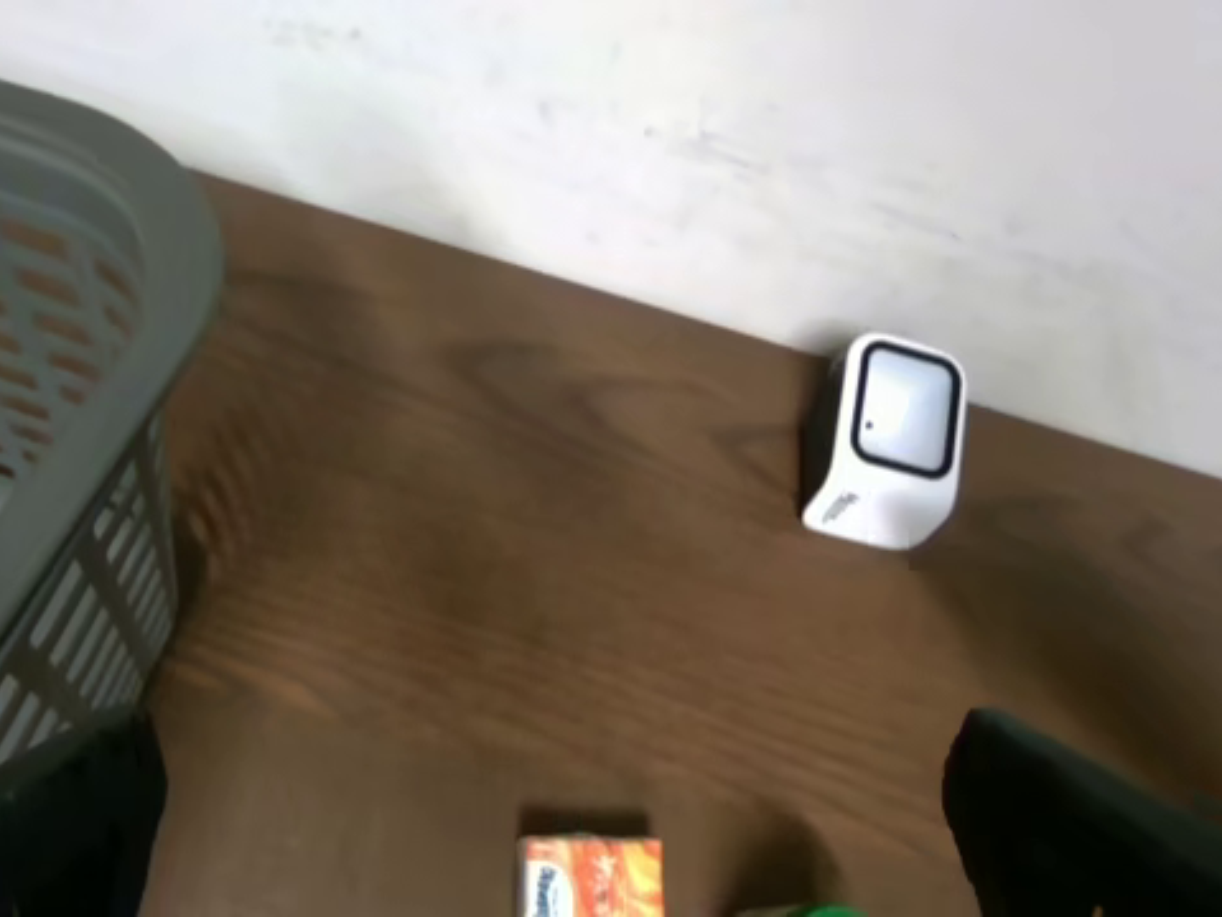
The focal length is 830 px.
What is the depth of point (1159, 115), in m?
0.45
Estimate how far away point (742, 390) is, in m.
0.62
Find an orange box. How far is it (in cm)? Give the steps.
Position in the image: (589, 877)
Opposite edges: (523, 876), (660, 876)
Size in the image = 660 − 523 = 137 px
Physical size ≈ 7.0 cm
Distance = focal length × physical size ÷ size in the image = 830 × 7.0 ÷ 137 = 42.4 cm
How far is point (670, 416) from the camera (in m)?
0.59
